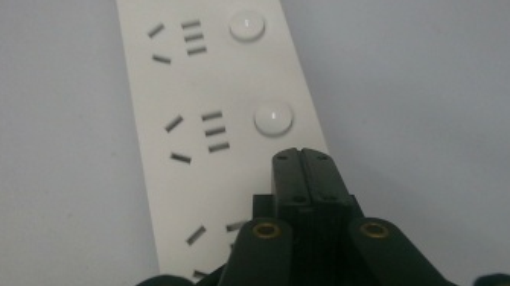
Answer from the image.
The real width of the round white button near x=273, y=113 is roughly 1.4 cm.
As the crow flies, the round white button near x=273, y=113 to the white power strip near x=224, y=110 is 1.8 cm.
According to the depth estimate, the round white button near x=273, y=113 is 12.1 cm from the camera.
